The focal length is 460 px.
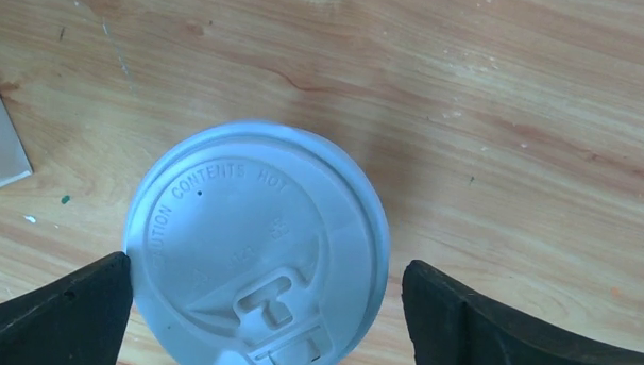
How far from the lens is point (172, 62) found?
0.761 ft

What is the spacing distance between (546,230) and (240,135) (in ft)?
0.587

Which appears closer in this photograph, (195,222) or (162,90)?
(195,222)

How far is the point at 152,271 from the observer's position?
0.135 metres

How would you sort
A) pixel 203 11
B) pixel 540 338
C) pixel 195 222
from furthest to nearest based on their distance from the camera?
pixel 203 11 > pixel 195 222 > pixel 540 338

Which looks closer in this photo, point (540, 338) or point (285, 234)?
point (540, 338)

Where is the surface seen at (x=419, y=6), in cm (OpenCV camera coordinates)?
(4.6, -8.4, 22.7)

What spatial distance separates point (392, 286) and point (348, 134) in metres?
0.084

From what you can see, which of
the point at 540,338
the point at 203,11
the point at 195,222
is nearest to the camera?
the point at 540,338

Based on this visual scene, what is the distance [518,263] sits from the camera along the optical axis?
0.243 meters

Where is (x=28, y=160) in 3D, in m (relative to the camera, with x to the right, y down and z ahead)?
(-0.162, -0.013, 0.239)

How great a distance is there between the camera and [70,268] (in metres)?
0.247

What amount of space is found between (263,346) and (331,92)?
0.138 metres

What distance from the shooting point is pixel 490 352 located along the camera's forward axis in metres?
0.084

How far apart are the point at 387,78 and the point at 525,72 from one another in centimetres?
6.6

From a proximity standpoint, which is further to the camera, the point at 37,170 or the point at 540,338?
the point at 37,170

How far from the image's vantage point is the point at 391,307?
0.247 m

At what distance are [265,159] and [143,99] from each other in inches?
5.33

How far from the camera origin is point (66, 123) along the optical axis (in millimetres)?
236

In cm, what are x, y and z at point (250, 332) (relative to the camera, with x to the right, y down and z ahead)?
(-2.2, 4.6, 13.5)

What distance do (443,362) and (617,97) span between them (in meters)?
0.187

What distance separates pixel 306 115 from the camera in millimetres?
234

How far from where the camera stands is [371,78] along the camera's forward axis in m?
0.232
